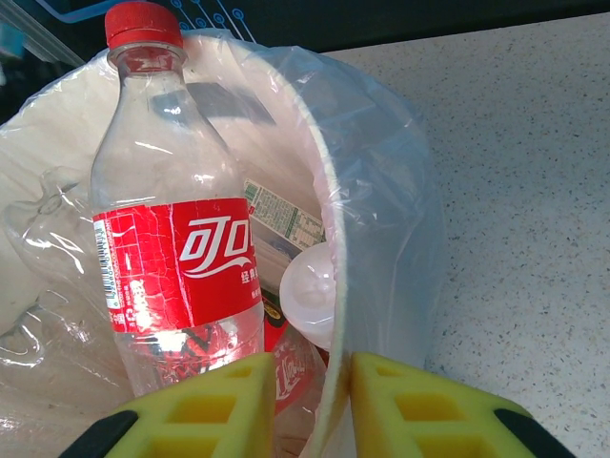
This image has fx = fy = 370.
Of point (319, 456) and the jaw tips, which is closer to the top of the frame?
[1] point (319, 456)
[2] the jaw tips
[2]

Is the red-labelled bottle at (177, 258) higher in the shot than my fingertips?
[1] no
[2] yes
[2]

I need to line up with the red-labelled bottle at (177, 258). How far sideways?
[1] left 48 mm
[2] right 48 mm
[1]

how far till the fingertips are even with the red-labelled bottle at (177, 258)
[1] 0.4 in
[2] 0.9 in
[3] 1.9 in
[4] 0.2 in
[3]

